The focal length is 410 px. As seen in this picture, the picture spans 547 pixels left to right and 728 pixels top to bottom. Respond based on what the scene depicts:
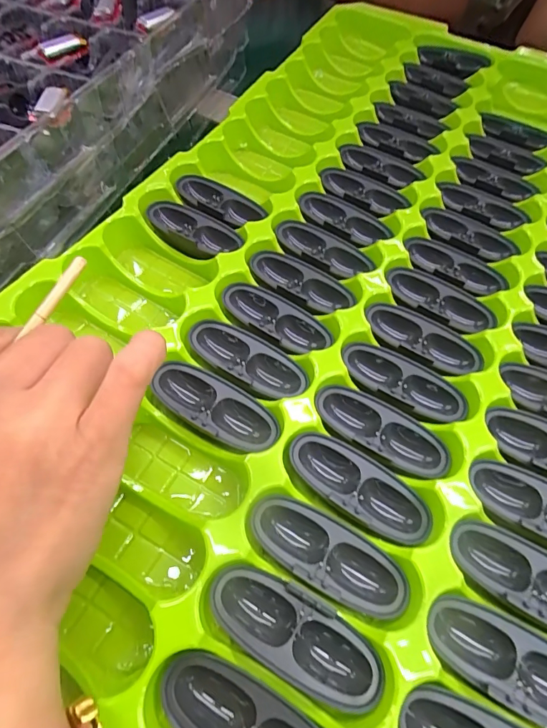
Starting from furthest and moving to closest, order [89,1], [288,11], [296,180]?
1. [288,11]
2. [89,1]
3. [296,180]

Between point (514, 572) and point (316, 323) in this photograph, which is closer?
point (514, 572)

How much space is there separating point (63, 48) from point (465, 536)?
15.88 inches

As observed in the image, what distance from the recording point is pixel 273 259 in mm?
244

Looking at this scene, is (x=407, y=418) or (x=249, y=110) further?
(x=249, y=110)

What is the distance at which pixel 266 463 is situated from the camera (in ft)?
0.568

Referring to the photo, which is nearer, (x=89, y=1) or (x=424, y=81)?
(x=424, y=81)

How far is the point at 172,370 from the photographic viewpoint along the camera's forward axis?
20.1 cm

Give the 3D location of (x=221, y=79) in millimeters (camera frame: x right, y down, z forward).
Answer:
(-50, -275, 392)

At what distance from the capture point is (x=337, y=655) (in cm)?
14.9

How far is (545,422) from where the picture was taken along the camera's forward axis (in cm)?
19.9

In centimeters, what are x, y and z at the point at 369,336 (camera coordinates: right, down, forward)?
(5.1, -1.5, 21.7)

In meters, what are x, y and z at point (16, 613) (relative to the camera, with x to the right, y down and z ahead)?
(-0.069, 0.067, 0.109)

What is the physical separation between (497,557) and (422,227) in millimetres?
189

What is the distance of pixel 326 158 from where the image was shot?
28.0 centimetres

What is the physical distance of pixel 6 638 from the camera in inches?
4.14

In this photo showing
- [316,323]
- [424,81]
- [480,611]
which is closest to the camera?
[480,611]

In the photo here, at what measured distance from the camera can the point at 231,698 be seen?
0.142 m

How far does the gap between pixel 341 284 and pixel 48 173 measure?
0.193 m

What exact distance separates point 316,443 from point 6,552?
120 mm

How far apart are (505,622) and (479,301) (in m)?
0.164

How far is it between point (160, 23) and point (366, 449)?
0.362 meters

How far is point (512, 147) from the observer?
0.304 meters
